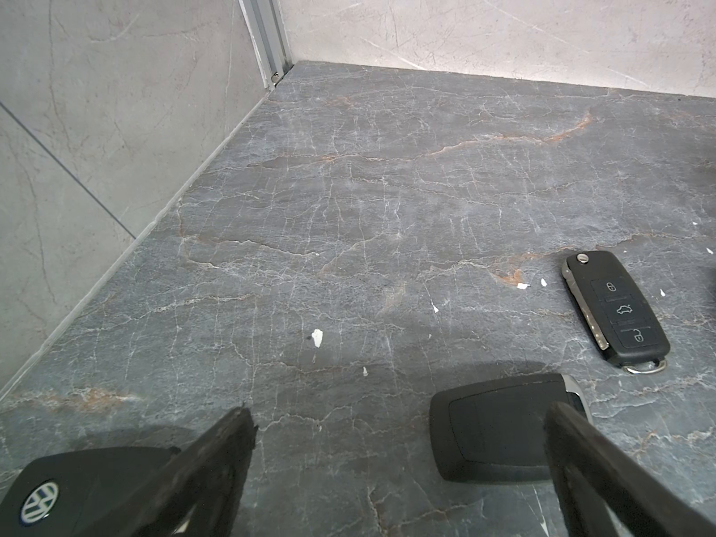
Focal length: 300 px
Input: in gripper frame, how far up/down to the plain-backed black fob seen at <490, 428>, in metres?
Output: Go 0.036 m down.
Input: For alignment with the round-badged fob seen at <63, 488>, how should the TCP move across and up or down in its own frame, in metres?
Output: Move 0.137 m to the left and 0.046 m down.
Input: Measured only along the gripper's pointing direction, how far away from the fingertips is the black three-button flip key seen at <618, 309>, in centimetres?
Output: I'd say 7.2 cm.
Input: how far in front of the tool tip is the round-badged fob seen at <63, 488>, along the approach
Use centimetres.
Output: Approximately 0.7 cm.
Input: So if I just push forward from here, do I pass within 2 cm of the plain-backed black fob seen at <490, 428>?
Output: Nope.
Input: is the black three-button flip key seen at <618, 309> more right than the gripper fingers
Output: Yep.
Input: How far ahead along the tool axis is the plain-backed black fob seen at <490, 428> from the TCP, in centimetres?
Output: Roughly 2.5 cm ahead of the tips.
